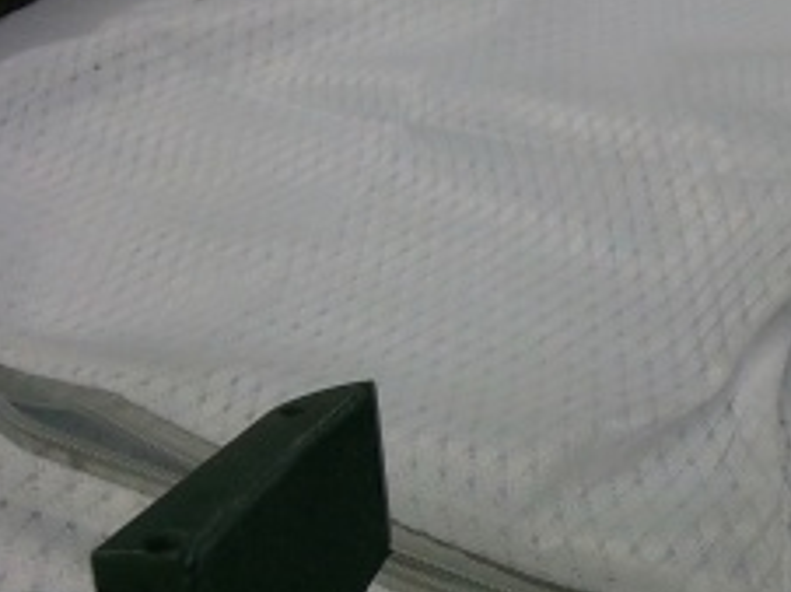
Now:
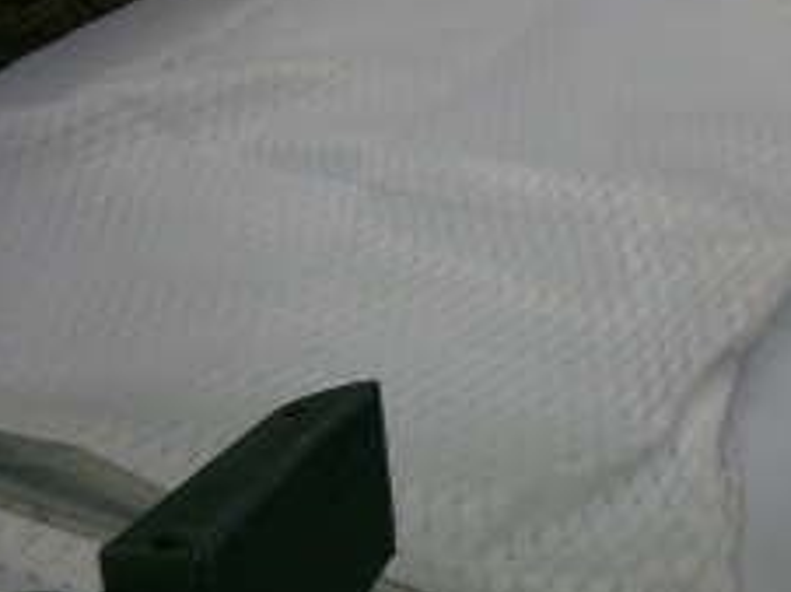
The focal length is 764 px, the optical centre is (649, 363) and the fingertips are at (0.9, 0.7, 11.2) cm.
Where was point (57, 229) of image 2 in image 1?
[89, 168]
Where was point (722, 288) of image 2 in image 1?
[782, 237]
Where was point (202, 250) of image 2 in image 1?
[235, 192]
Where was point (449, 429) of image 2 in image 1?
[493, 381]
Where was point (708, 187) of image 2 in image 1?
[765, 129]
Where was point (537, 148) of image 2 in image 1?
[583, 88]
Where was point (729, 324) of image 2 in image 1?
[789, 275]
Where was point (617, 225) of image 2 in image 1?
[669, 169]
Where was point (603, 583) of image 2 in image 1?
[657, 546]
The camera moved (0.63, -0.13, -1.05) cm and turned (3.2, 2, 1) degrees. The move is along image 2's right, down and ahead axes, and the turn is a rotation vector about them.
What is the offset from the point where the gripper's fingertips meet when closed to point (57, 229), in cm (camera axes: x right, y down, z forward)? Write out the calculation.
In image 1: (89, 168)
Lens distortion: small
Corrected for the turn = (89, 168) rotated by (-3.2, -2, -1) degrees = (51, 218)
Shift in y = 218 - 229 = -11 px
Pixels from centre = 218 - 363 = -145 px
Depth = (focal length × move down - pixels from centre × move ahead) / shift = (764 × (-0.13) - (-145) × (-1.05)) / (-11) = (-99.32 - 152.25) / (-11) = -251.57 / (-11) = 22.9 cm
Right of the camera ≈ -18.0 cm
Down from the camera ≈ -4.0 cm
Offset = (right, down, depth) - fingertips = (-18.0, -4.0, 22.9) - (0.9, 0.7, 11.2) = (-18.9, -4.7, 11.7) cm
Between the fingers? no
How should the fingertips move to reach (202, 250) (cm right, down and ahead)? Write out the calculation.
In image 1: (235, 192)
Lens distortion: small
Corrected for the turn = (235, 192) rotated by (-3.2, -2, -1) degrees = (202, 241)
Shift in y = 241 - 250 = -9 px, too small to triangulate
Depth by eye ≈ 22.4 cm
Right of the camera = (x - centre x) × depth / focal length = (202 - 649) × 22.4 / 764 = -13.1 cm
Down from the camera = (y - centre y) × depth / focal length = (250 - 363) × 22.4 / 764 = -3.3 cm
Offset = (right, down, depth) - fingertips = (-13.1, -3.3, 22.4) - (0.9, 0.7, 11.2) = (-14.0, -4.0, 11.2) cm
Between the fingers? no
